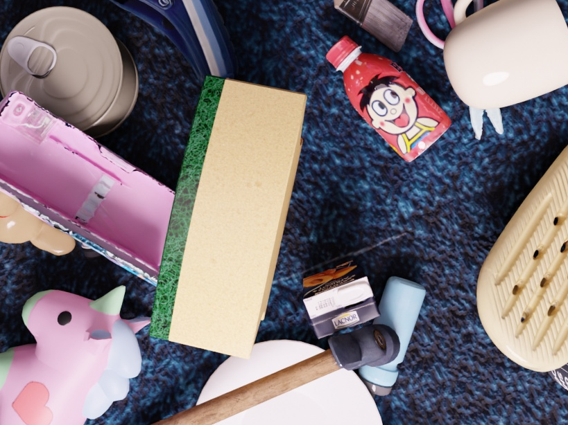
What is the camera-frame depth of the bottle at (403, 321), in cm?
65.9
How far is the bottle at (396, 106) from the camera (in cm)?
63.9
